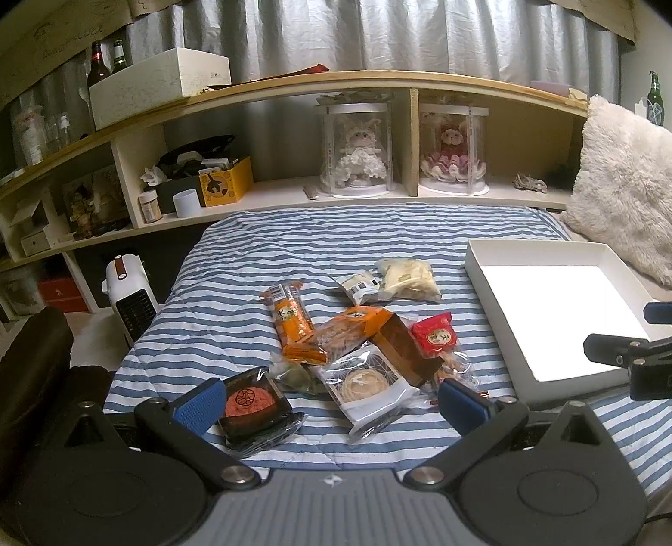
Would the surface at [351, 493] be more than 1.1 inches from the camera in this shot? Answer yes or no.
yes
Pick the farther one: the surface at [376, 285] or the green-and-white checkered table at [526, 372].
I don't see the green-and-white checkered table anywhere in the frame.
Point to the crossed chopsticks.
I don't see any crossed chopsticks in this image.
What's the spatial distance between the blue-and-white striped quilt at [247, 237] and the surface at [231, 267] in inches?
4.2 inches or so.
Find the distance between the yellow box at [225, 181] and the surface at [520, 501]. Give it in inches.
About 32.4 inches apart.
